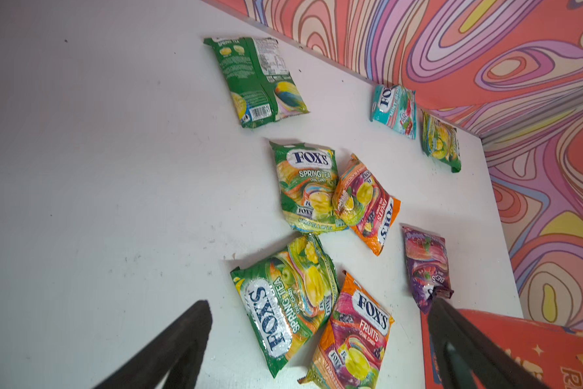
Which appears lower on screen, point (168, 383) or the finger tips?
Point (168, 383) is lower in the frame.
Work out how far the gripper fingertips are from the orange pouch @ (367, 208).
The fingertips are 0.31 metres from the orange pouch @ (367, 208).
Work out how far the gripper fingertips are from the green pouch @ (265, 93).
The fingertips are 0.36 metres from the green pouch @ (265, 93).
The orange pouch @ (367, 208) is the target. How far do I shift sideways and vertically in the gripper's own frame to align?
To center the orange pouch @ (367, 208) on the tool axis, the gripper moves 0.10 metres to the right and 0.12 metres down.
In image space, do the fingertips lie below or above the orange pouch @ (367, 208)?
In the frame, the fingertips are below the orange pouch @ (367, 208).
